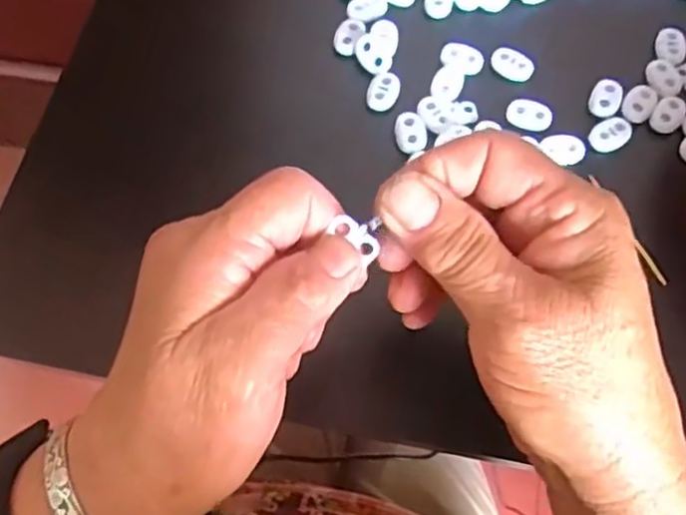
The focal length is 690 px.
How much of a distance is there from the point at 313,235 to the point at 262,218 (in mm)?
21

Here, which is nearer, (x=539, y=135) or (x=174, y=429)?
(x=174, y=429)

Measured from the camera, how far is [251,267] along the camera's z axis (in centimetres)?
20.1

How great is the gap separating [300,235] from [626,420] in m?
0.111

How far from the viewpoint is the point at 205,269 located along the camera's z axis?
0.192 m

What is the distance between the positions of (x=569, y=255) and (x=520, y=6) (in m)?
0.227

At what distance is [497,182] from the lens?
0.709 feet

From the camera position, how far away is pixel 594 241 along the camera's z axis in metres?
0.204

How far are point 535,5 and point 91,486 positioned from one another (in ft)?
1.082

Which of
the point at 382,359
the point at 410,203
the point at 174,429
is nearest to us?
the point at 174,429

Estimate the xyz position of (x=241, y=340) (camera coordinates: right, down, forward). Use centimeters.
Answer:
(-2.7, 2.2, 18.5)

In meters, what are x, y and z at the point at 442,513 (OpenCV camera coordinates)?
(0.067, 0.172, 0.460)

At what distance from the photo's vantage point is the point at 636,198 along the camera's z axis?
1.170 feet

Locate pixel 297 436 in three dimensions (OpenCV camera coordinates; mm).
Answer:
(-31, 122, 467)

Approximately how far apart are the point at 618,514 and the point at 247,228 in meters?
0.141

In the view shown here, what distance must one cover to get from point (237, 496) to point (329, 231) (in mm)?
194

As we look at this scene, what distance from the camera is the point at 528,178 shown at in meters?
0.213

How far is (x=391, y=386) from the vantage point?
40.8 cm

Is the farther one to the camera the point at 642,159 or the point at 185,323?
the point at 642,159

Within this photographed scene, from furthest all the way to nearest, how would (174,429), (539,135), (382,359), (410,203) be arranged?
(382,359) → (539,135) → (410,203) → (174,429)

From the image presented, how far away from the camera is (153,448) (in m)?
0.189

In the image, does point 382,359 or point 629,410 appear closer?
point 629,410

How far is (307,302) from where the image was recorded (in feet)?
0.653
